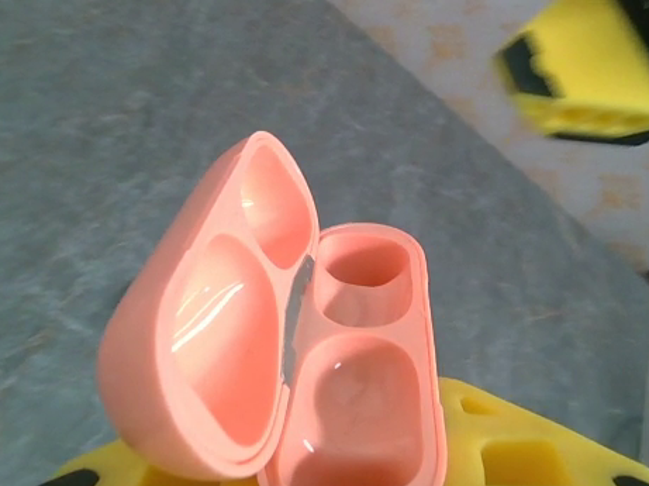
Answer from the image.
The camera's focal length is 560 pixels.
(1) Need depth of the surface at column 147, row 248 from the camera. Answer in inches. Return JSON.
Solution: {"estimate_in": 13.8}
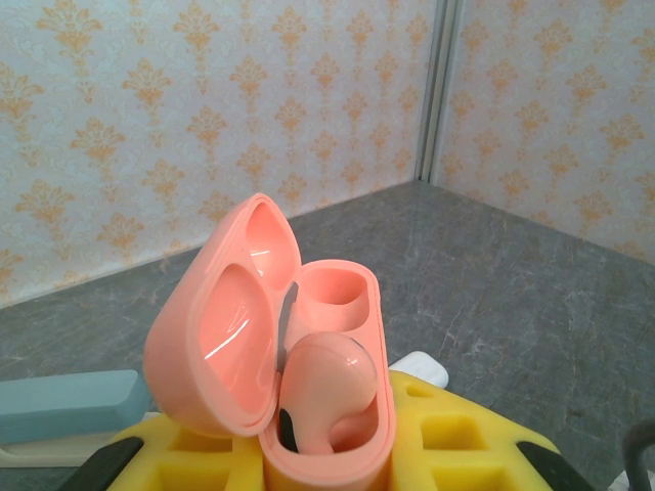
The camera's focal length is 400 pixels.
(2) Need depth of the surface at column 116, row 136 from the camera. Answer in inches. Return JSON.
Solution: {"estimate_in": 19.6}
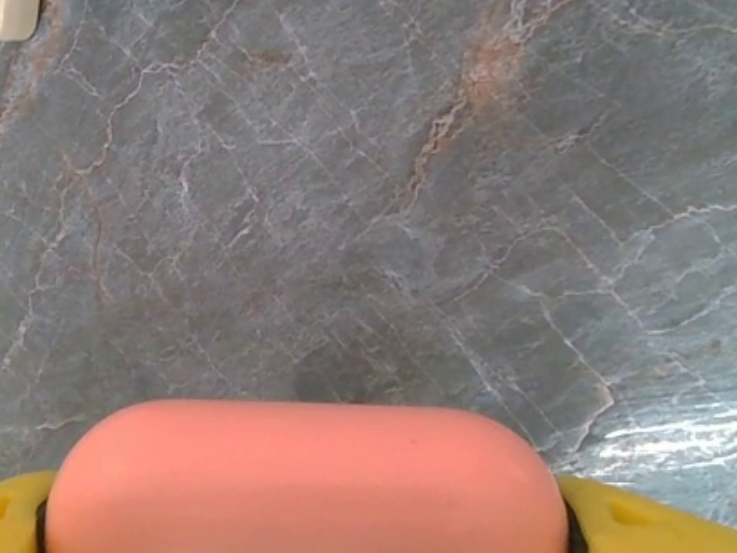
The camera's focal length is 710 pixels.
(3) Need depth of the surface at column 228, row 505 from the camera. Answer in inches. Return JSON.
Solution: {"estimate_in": 2.7}
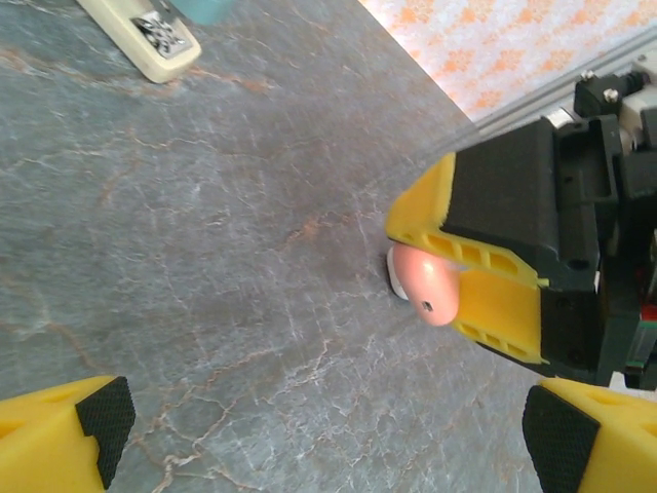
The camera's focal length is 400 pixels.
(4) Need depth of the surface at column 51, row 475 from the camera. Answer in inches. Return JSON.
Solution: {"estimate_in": 2.7}
